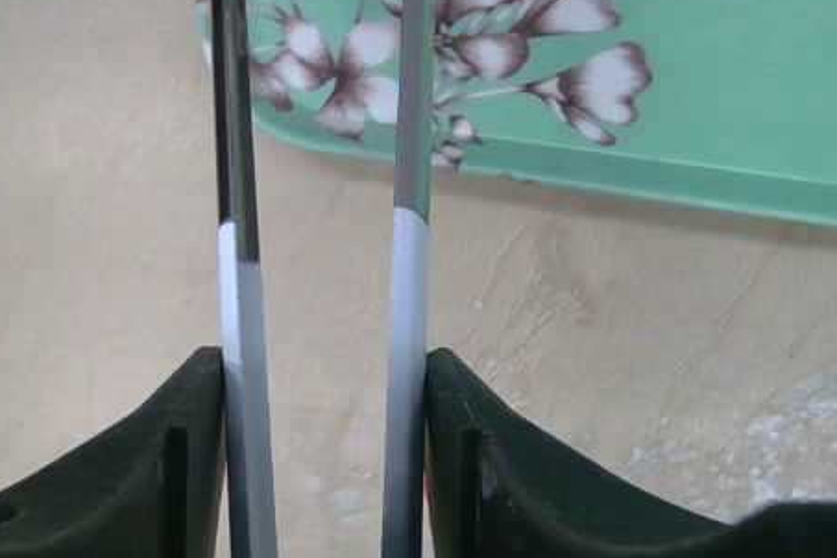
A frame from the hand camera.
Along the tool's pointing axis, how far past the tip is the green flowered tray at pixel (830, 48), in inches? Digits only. 4.2
